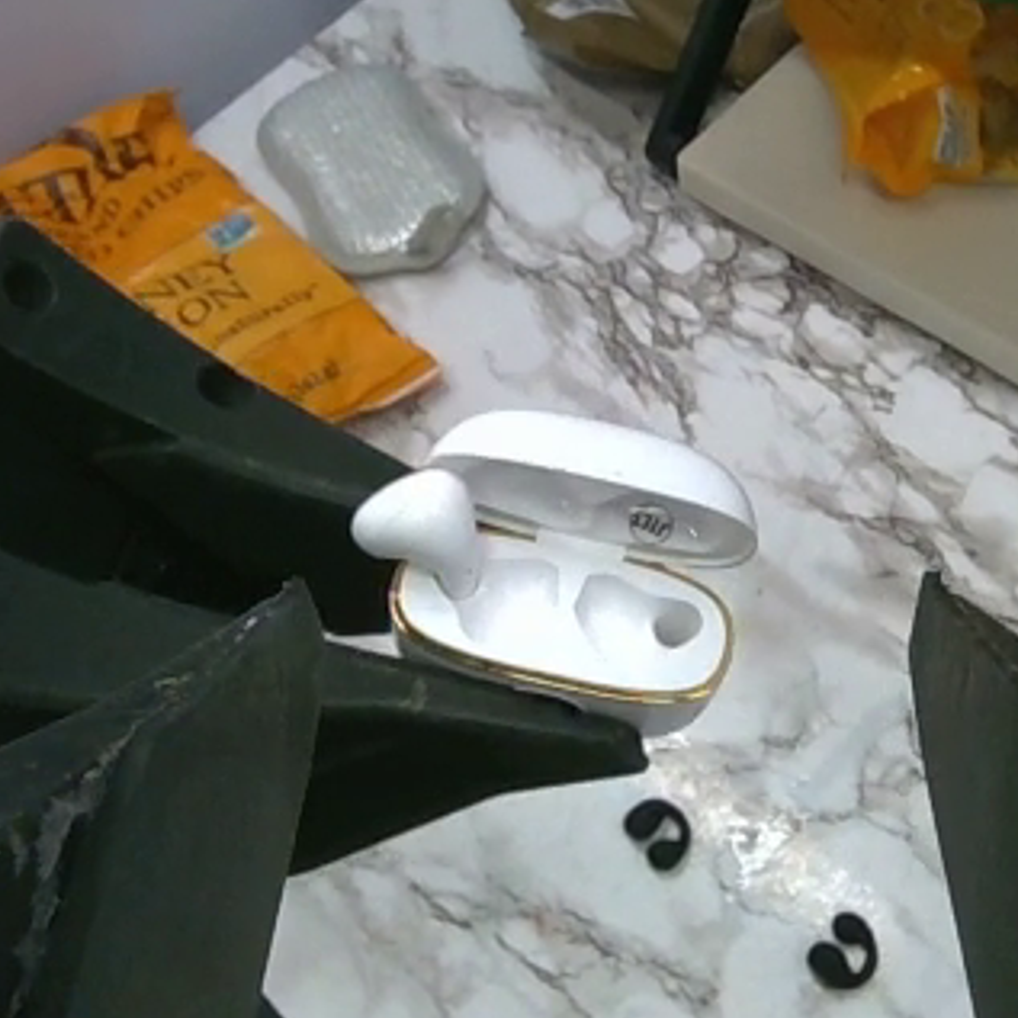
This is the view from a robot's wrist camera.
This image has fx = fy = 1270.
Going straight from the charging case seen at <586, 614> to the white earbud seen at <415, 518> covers 3.0 centimetres.
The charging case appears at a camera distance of 19.6 centimetres.
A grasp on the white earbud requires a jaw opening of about 1.8 centimetres.
